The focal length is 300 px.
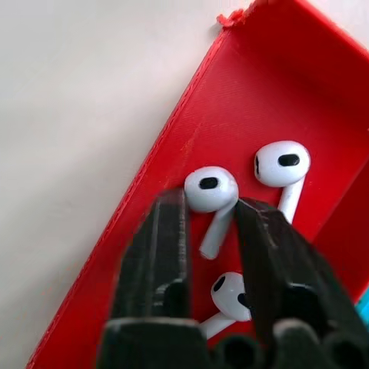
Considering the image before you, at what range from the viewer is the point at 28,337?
0.115 meters

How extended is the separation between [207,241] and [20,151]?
0.232ft

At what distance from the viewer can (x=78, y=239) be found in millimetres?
111

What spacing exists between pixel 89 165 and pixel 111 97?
24 millimetres

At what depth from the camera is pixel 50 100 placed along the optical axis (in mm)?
101

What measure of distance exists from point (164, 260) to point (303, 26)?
2.87 inches

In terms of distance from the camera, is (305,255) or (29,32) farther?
(29,32)

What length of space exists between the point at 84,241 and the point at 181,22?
85 millimetres

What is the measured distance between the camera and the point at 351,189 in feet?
0.389

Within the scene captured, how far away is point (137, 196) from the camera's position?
0.366 ft

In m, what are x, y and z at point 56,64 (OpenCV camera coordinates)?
(-0.042, -0.040, 0.100)

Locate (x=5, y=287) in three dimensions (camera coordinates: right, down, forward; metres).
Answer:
(-0.065, 0.038, 0.111)

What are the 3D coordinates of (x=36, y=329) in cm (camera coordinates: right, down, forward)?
(-5.6, 5.5, 11.5)

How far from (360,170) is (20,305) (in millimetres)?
140

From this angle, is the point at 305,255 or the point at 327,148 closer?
the point at 305,255

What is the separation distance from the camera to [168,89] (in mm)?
105

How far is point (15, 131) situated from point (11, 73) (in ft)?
0.062

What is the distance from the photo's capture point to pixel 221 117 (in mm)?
108

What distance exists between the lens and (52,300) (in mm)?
114

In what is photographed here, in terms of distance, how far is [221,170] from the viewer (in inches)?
3.82
